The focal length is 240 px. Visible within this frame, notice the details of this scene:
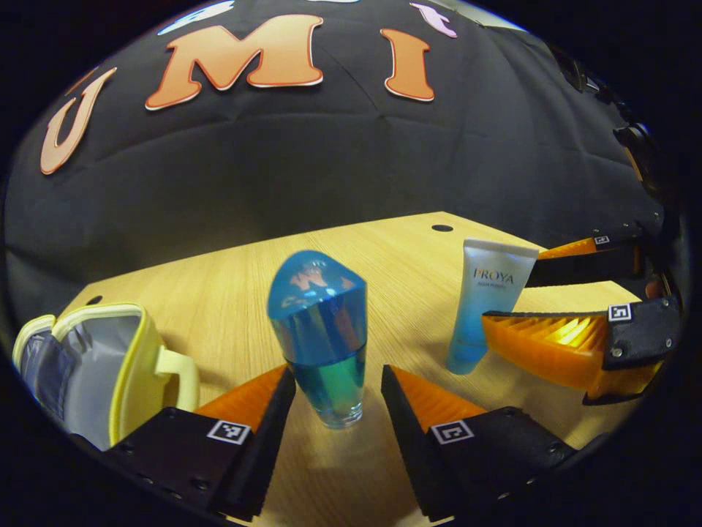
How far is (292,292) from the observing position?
0.083 metres

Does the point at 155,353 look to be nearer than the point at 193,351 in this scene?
Yes

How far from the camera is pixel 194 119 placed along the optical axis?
29.6cm

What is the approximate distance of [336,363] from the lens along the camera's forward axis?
0.095 meters

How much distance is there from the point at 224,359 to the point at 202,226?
1.201 feet

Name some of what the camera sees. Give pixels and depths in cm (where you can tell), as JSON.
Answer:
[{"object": "blue bottle", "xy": [318, 334], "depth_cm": 8.5}, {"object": "suitcase", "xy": [91, 367]}]

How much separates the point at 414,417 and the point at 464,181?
766 millimetres

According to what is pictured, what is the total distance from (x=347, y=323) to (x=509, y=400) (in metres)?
0.186

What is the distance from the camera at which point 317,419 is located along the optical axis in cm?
14.3

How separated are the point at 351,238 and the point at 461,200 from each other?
1.478 feet

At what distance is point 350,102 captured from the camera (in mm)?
399

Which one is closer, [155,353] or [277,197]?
[155,353]

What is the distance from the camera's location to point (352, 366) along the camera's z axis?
0.102 m

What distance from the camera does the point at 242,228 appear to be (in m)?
0.475

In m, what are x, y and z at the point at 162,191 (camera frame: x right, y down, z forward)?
(-0.386, -0.173, 0.346)

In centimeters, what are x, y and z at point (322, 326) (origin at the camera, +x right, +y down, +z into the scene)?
(-1.1, 2.6, 8.3)

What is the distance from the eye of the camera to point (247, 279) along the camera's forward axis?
1.145 feet

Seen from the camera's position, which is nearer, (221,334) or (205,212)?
(221,334)
